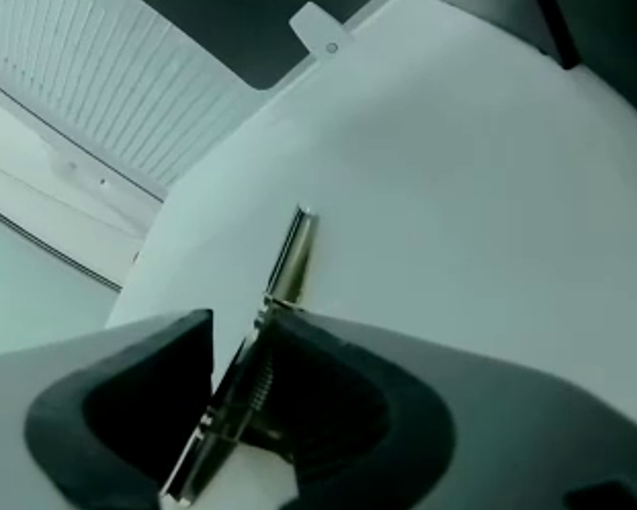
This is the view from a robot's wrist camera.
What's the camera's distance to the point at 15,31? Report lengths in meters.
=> It's about 0.240 metres away.
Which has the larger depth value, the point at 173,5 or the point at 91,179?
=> The point at 91,179, it's more distant.
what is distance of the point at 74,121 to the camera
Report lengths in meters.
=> The camera is 0.404 metres from the point at 74,121.
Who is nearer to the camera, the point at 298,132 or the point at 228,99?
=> The point at 298,132 sits closer.
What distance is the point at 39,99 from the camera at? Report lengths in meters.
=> Close to 0.357 metres.
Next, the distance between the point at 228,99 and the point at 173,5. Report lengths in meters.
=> Somewhere around 0.146 metres.
